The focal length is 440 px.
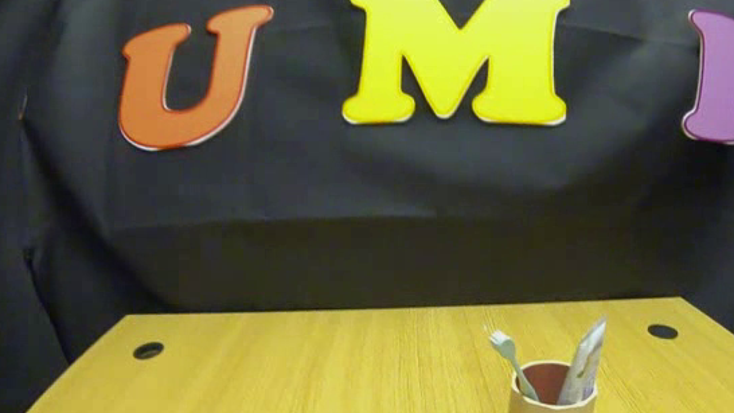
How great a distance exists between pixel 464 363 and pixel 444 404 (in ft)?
0.31

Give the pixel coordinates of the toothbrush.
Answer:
(507, 351)

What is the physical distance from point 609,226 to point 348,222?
17.03 inches

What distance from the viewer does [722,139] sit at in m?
0.58

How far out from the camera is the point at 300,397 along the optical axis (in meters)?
0.45

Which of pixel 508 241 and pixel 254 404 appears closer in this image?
pixel 254 404

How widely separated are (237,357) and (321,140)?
38.4 cm

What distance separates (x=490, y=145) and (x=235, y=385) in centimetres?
53.1

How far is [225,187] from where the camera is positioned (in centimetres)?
70.0

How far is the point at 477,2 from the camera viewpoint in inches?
24.73

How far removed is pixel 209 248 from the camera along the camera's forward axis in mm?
715

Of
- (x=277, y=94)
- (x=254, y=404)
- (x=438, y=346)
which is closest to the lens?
(x=254, y=404)

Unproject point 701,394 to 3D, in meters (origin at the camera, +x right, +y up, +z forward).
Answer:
(0.376, -0.230, 0.334)

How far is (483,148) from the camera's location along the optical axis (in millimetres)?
652

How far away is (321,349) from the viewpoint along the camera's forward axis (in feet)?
1.87

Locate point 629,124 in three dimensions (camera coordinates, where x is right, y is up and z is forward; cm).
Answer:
(41.7, 18.2, 61.7)

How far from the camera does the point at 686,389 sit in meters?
0.35

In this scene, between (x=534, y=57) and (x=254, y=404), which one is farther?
(x=534, y=57)
